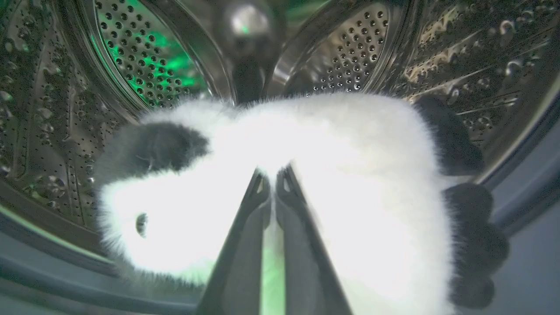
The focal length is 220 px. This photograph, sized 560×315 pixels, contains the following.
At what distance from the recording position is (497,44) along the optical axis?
24.6cm

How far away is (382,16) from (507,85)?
0.220m

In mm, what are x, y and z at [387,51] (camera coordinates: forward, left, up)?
(385, -205, 187)

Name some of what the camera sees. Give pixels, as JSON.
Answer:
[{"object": "plush toy", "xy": [349, 174]}]

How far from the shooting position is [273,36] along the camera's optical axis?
36.2 cm

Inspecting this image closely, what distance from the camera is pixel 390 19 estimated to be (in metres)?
0.358

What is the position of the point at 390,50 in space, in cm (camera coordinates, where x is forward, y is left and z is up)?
(38.1, -20.9, 18.7)

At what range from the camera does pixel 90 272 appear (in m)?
0.132

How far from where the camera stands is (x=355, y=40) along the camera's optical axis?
1.272 ft

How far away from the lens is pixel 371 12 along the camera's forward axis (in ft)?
1.187

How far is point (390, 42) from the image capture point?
375 mm

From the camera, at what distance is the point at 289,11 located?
0.339m
